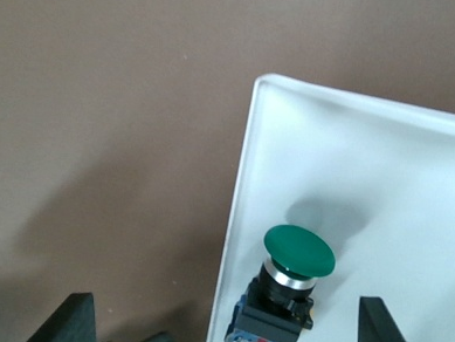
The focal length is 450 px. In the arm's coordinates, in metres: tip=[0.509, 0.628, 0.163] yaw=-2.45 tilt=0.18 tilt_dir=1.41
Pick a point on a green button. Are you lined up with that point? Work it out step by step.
Green button: pixel (281, 300)
Spot straight below the gripper: (262, 211)
Error right in the picture: about 0.013 m
Error up in the picture: about -0.039 m
Picture right, in the arm's axes = (cos(yaw), sin(yaw)) = (cos(-2.45), sin(-2.45)) = (-0.770, -0.638)
Picture up, in the arm's axes = (-sin(yaw), cos(yaw)) = (0.638, -0.770)
Move = error right * picture right + error up * picture up = 0.013 * (-0.770, -0.638) + (-0.039) * (0.638, -0.770) = (-0.035, 0.022) m
Goal = tip + move = (0.509, 0.628) + (-0.035, 0.022) = (0.474, 0.650) m
Distance to move = sqrt((-0.035)^2 + 0.022^2) = 0.041 m
Lined up (within 0.02 m)? 0.041 >= 0.02, so no
